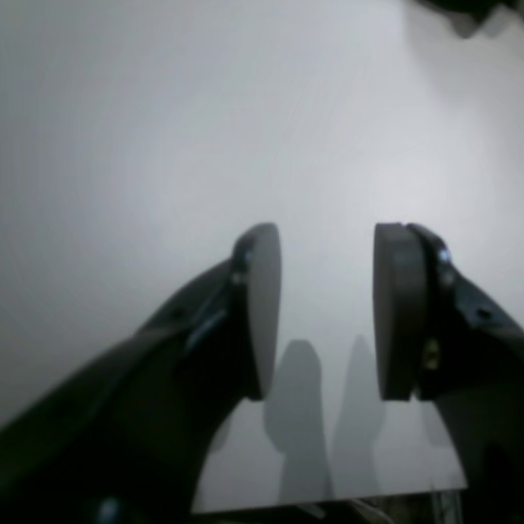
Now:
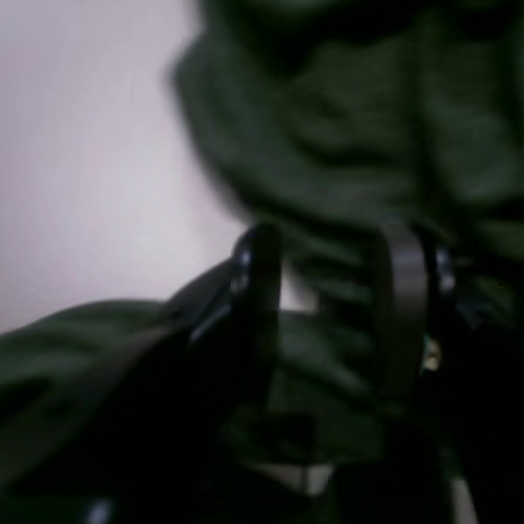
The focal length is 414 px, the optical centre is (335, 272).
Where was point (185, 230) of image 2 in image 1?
[372, 102]
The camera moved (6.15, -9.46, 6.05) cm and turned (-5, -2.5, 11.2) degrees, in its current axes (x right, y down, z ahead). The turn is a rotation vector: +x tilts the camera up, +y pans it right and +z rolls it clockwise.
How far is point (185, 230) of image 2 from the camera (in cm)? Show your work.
Same point in image 1: (372, 102)
Lens distortion: small
Without the rotation = (372, 102) rotated by (5, 2.5, -11.2) degrees = (353, 52)
Disparity in y = 52 - 230 = -178 px
Pixels from centre = 52 - 272 = -220 px
Depth = (focal length · move down - pixels from centre · move ahead) / disparity = (414 · (-9.46) - (-220) · 6.05) / (-178) = (-3916.44 - (-1331)) / (-178) = -2585.44 / (-178) = 14.5 cm
